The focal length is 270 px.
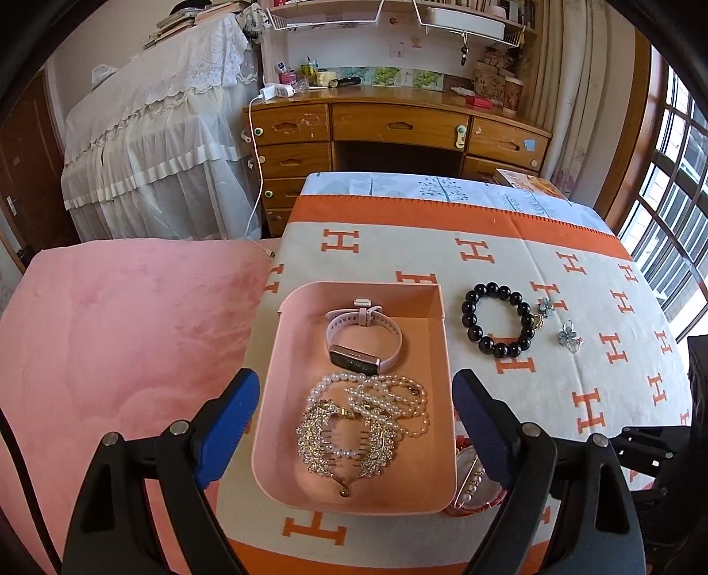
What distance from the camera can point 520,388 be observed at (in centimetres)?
20.8

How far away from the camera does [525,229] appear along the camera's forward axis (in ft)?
1.18

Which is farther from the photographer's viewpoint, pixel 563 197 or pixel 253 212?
pixel 253 212

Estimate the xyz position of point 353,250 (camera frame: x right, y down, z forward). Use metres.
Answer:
(0.001, -0.060, 0.327)

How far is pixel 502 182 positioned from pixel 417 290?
745mm

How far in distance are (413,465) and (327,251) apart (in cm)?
25.0

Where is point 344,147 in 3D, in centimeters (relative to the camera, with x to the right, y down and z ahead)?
(-3.0, -60.4, 95.7)

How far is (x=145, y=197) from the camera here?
3.155 ft

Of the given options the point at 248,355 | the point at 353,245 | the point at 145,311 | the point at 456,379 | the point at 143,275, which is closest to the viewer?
the point at 456,379

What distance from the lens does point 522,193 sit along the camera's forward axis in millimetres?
445

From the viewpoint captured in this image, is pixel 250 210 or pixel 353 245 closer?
pixel 353 245

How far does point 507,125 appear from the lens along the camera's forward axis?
0.71 m

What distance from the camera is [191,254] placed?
53.6cm

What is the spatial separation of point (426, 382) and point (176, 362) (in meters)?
0.39

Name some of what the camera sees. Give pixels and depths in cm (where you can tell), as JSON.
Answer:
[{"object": "pink tray", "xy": [283, 389], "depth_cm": 20.8}, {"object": "gold comb", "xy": [345, 442], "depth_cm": 18.7}, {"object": "pearl pin", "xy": [471, 487], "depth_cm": 15.9}, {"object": "wooden desk", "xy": [398, 133], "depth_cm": 83.2}, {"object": "pink watch", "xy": [363, 341], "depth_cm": 24.6}, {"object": "black bead bracelet", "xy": [498, 321]}]

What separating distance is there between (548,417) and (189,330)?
519 millimetres

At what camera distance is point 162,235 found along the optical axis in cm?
113.8

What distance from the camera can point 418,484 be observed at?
0.17m
